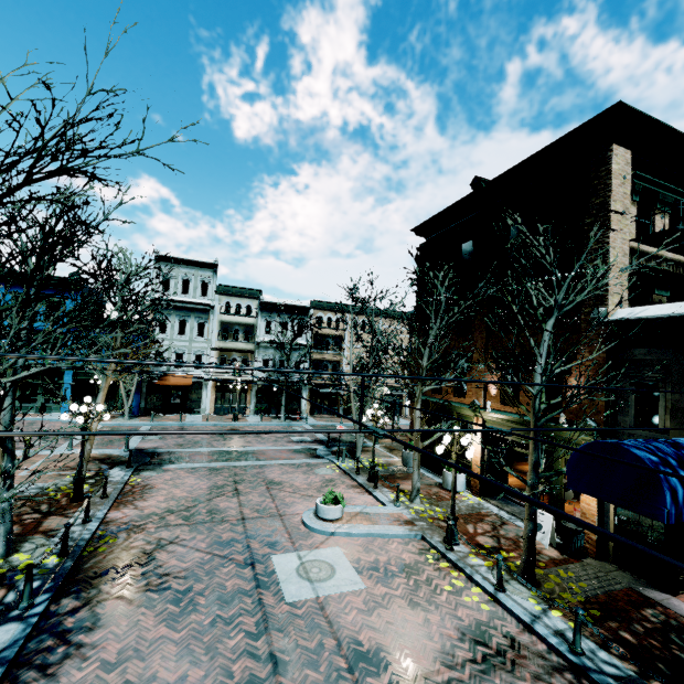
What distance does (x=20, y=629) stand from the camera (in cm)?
672

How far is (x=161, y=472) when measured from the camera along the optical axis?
1645 cm

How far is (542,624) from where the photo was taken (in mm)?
7703

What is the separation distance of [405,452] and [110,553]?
546 inches

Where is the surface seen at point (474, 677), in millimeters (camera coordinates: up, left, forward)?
(-6231, -2454, 6417)

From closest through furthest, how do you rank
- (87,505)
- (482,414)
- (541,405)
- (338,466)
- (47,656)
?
(47,656) < (541,405) < (87,505) < (482,414) < (338,466)

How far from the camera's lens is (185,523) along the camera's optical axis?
460 inches

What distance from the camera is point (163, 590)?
27.2 ft

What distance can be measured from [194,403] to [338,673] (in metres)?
29.3

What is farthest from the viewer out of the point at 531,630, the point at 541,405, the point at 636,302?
the point at 636,302

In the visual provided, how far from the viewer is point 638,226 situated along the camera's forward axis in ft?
39.7

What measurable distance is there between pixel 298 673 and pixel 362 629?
66.5 inches

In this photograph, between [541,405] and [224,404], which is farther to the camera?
[224,404]

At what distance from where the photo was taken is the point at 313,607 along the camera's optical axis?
8.04 m

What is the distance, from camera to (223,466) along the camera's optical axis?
18.1m

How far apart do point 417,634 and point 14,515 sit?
41.5 feet

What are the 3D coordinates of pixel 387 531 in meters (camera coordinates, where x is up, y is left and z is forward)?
(-6.35, -1.52, 11.69)

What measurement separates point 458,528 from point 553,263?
9.26m

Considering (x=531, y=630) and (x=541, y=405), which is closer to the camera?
(x=531, y=630)

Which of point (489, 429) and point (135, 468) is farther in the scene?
point (135, 468)

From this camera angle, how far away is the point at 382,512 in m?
13.2

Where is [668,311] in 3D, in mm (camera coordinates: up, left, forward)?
(796, -8809, 9484)

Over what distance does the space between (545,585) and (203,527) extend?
10.1m
